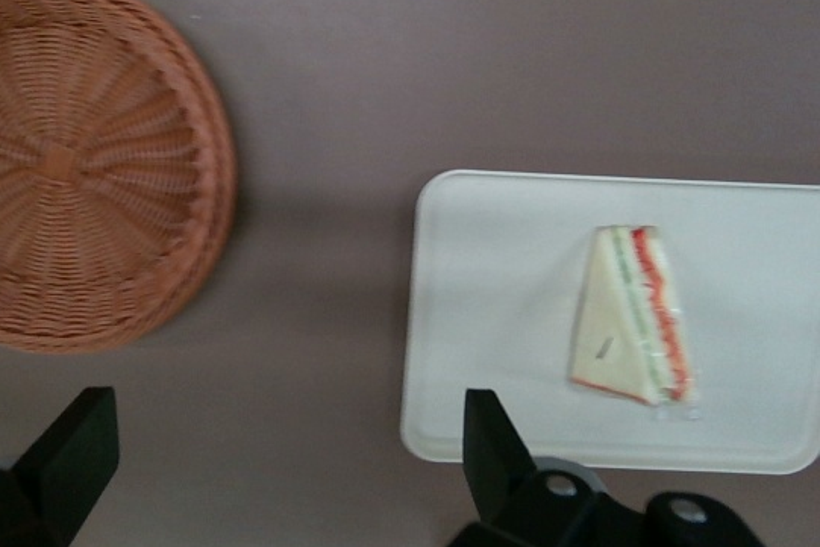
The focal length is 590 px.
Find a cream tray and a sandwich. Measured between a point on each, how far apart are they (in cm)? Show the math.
Cream tray: at (487, 291), depth ≈ 50.3 cm
Sandwich: at (637, 317), depth ≈ 50.4 cm
Offset in the image plane ≈ 13.2 cm
Depth offset = 50.4 - 50.3 = 0.1 cm
Total distance = √(offset in the image plane² + depth offset²) = √(13.2² + 0.1²) = 13.2 cm
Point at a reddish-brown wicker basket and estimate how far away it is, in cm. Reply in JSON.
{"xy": [40, 153], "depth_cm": 47.4}
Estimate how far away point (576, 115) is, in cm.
47.6
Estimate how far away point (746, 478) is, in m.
0.539
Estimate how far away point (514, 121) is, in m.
0.478
